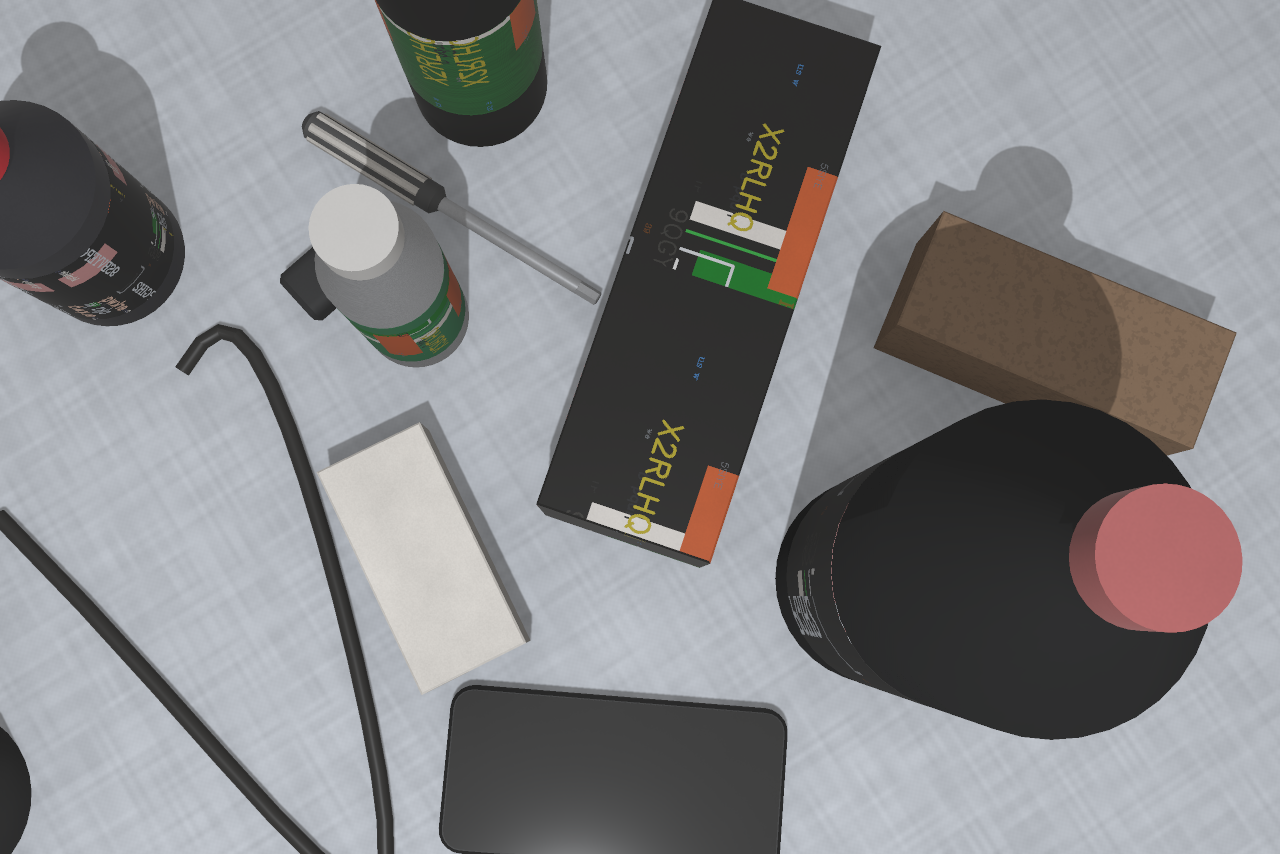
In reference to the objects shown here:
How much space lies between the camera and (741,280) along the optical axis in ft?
1.724

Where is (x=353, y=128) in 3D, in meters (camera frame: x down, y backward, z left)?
(-0.133, -0.603, 0.128)

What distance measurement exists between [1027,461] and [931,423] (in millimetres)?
269

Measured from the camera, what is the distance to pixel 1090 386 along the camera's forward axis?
0.539 meters

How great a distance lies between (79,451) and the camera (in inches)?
22.96

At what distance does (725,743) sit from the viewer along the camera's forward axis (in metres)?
0.563

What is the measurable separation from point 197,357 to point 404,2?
200 millimetres

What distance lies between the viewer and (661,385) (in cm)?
52.0

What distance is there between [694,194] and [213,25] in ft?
0.803

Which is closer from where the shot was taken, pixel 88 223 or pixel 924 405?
pixel 88 223

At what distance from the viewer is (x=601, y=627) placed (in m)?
0.577

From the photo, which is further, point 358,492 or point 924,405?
point 924,405

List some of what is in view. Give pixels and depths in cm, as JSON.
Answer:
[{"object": "bottle", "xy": [387, 275], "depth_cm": 46.9}, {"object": "box", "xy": [1052, 333], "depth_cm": 54.2}]

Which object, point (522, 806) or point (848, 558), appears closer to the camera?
point (848, 558)

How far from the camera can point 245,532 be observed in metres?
0.580

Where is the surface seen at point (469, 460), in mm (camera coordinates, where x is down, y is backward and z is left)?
(15, -585, 74)

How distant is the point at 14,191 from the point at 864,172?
0.347 metres

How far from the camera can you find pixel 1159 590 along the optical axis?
272 millimetres
